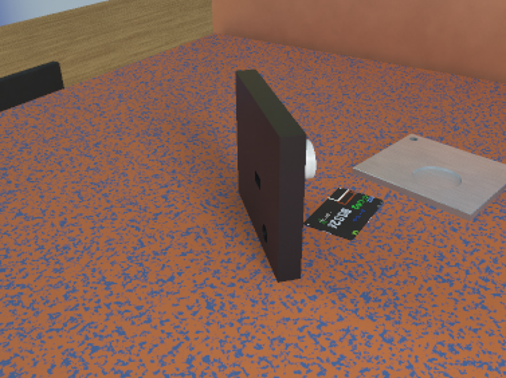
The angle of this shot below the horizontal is 30°.
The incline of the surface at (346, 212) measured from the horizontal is 0°.
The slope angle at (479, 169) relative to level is 0°.
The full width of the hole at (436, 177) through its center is 5 cm.
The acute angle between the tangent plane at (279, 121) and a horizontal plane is 1°.
